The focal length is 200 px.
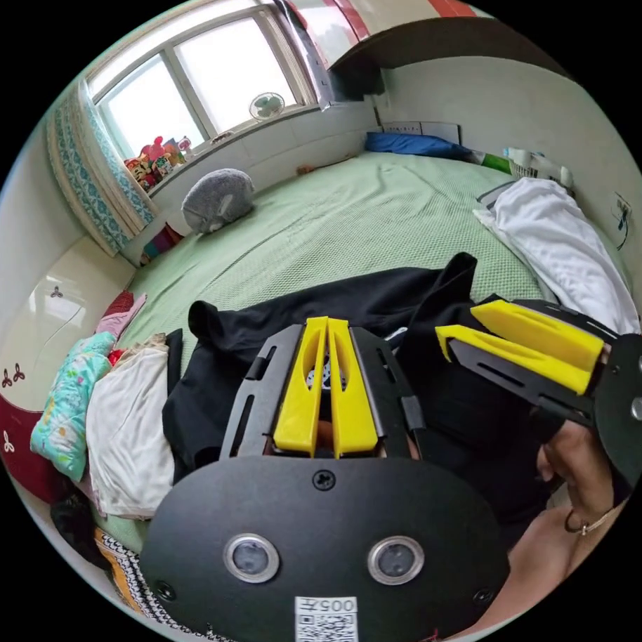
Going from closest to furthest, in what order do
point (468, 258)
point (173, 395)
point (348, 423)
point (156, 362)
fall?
point (348, 423) < point (468, 258) < point (173, 395) < point (156, 362)

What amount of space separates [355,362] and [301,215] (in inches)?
27.17

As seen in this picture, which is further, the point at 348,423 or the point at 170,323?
the point at 170,323

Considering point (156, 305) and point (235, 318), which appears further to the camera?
point (156, 305)

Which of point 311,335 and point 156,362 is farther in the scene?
point 156,362

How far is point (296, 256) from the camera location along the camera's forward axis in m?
0.450

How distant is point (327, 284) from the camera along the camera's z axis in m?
0.346

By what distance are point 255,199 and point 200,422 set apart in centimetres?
130.2

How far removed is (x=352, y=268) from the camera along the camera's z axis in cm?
36.8

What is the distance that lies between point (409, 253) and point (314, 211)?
0.435 metres

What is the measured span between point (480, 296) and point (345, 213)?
42.7cm

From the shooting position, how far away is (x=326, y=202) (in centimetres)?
65.3

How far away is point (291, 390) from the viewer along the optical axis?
0.077 meters

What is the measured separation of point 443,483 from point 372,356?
63mm

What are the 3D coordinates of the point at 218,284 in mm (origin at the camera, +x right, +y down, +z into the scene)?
(-293, -108, 520)

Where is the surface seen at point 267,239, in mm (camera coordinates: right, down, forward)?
(-176, -265, 604)

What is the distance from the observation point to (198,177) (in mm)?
1009

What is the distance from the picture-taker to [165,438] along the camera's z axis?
0.229 meters

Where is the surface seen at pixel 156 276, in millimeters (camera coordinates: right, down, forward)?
(-992, -280, 939)

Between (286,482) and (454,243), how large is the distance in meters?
0.426

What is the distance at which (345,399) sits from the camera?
2.93 inches

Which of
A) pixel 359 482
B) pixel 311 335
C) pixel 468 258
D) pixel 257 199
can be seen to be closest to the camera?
pixel 359 482

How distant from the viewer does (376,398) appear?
74 mm
